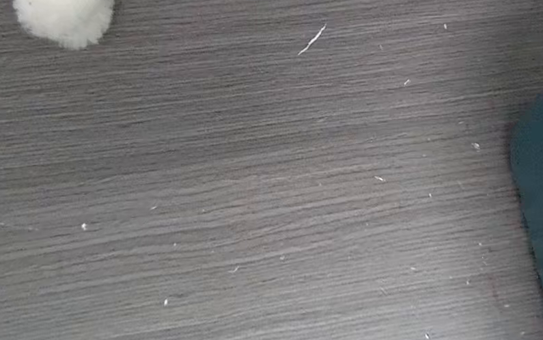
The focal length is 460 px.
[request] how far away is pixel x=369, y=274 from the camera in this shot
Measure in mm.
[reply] 255 mm.
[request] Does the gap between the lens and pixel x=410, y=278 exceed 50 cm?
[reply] No.
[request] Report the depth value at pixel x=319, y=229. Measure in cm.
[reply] 25.8 cm.
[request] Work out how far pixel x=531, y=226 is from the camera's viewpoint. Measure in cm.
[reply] 24.5 cm.
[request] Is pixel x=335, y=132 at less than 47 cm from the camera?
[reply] Yes.
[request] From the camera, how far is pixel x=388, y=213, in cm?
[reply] 25.9 cm.
